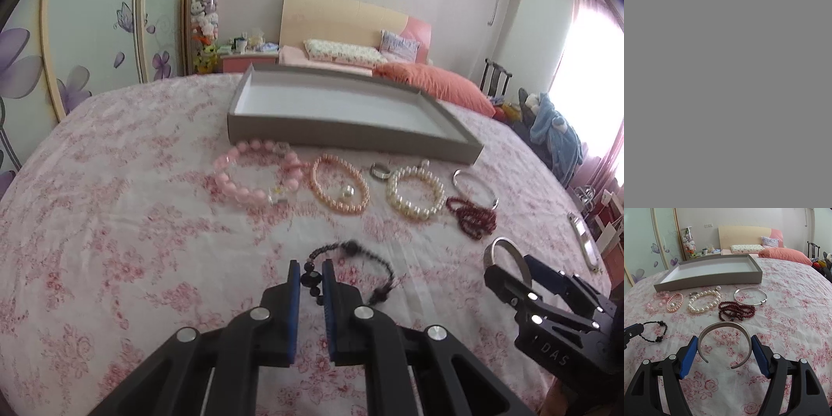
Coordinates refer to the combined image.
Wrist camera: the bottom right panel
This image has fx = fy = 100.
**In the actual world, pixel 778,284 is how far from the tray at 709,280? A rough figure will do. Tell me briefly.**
The estimated distance from the tray at 709,280 to pixel 778,284 is 7 in.

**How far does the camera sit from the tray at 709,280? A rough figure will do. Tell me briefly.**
From the viewpoint of this photo, the tray at 709,280 is 9 in away.

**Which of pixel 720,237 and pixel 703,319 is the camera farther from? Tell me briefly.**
Of pixel 720,237 and pixel 703,319, the one farther from the camera is pixel 720,237.

